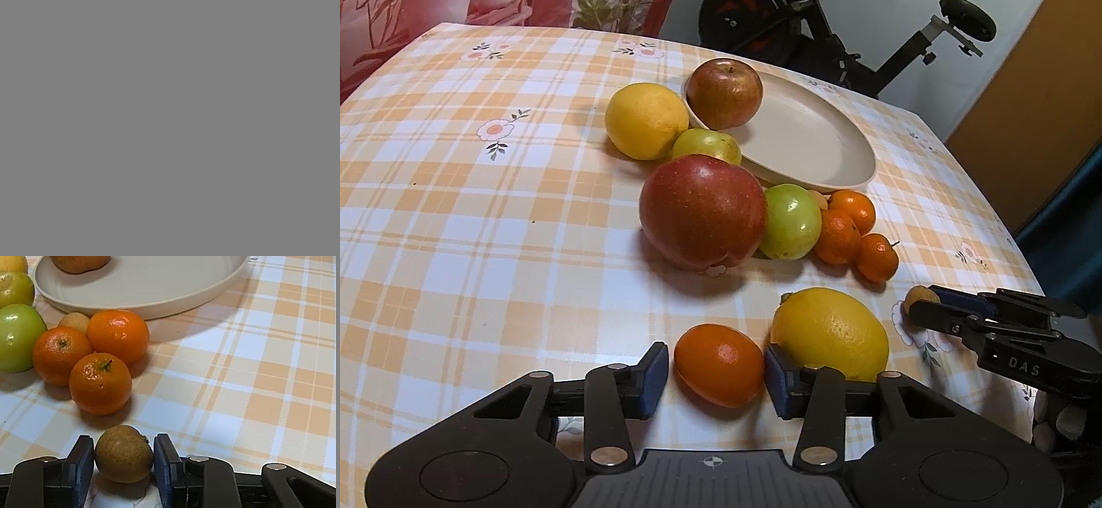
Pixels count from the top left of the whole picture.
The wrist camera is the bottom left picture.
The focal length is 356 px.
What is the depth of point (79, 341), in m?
0.219
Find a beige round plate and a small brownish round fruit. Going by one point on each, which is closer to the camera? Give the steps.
Beige round plate: pixel (187, 275), depth ≈ 30.3 cm
Small brownish round fruit: pixel (123, 453), depth ≈ 14.1 cm
Compare the depths: 14.1 < 30.3
Closer to the camera: small brownish round fruit
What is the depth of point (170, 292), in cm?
28.6
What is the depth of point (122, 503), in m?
0.161
